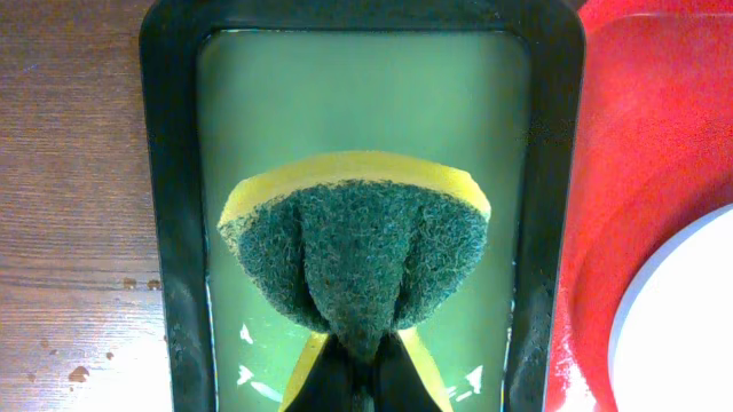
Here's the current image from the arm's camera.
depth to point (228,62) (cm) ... 19.3
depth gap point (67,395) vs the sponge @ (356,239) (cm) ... 16.8
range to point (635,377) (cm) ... 21.5
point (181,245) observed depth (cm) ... 18.6
